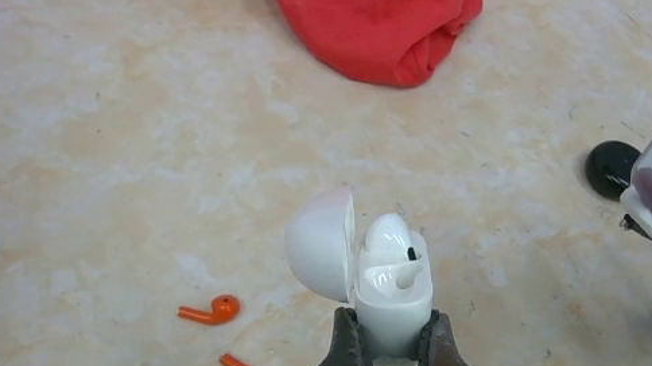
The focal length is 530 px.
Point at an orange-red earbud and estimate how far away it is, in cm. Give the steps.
Pixel: (225, 304)
Edges: (189, 319), (239, 304)
Size in pixels = √((239 − 189)² + (319 − 304)²) = 52 px
True size ≈ 2.8 cm
Depth = focal length × true size ÷ size in pixels = 530 × 2.8 ÷ 52 = 28.5 cm
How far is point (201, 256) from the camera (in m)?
0.307
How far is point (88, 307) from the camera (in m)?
0.280
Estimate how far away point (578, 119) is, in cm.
43.3
